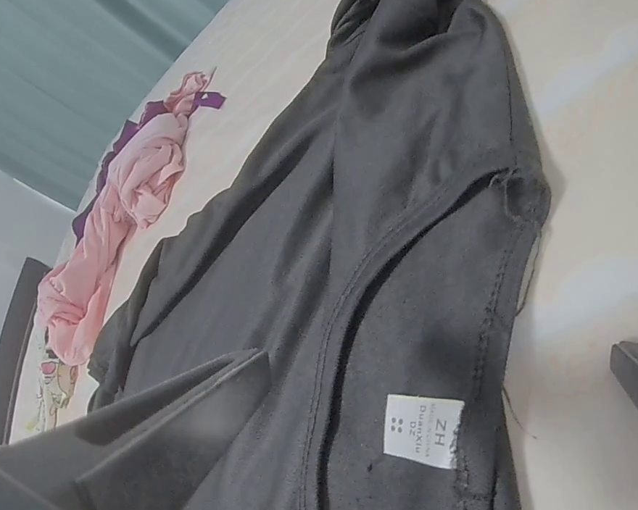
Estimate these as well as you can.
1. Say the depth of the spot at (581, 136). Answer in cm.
10.4 centimeters.
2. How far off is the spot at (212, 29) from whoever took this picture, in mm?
961 millimeters.
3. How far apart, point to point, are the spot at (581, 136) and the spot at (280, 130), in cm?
19.0 centimeters.
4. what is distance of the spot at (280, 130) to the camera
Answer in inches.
9.7 inches.
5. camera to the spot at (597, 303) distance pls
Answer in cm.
8.8 centimeters.
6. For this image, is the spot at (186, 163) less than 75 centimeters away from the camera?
Yes.
